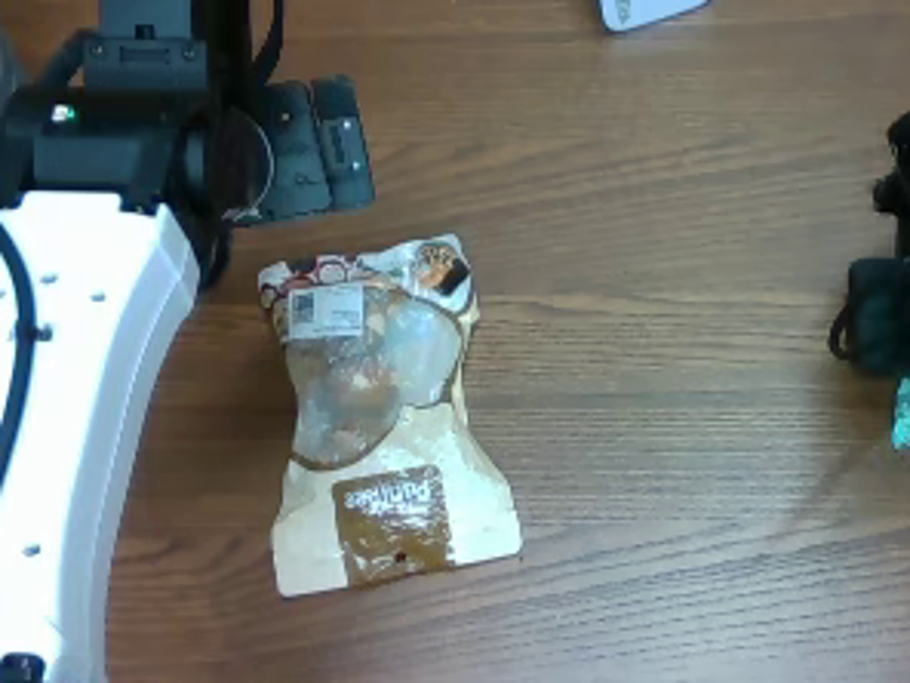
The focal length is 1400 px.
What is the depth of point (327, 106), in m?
0.725
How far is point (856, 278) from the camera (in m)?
0.826
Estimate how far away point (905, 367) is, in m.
0.818
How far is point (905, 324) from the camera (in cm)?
80.8
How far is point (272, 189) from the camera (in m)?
0.700
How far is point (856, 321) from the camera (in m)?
0.819
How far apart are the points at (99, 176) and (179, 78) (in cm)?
8.2
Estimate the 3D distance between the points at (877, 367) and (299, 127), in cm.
35.0
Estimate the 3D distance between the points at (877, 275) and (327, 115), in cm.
32.8
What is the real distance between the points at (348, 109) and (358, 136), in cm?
1.6
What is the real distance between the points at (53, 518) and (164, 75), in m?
0.209
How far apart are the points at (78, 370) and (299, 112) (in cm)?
26.4
